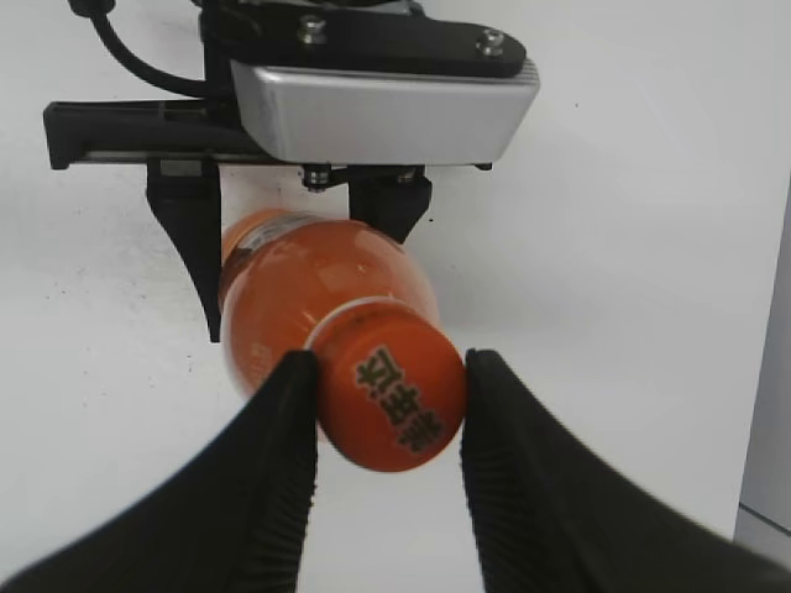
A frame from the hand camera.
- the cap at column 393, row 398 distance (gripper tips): 1.4 cm
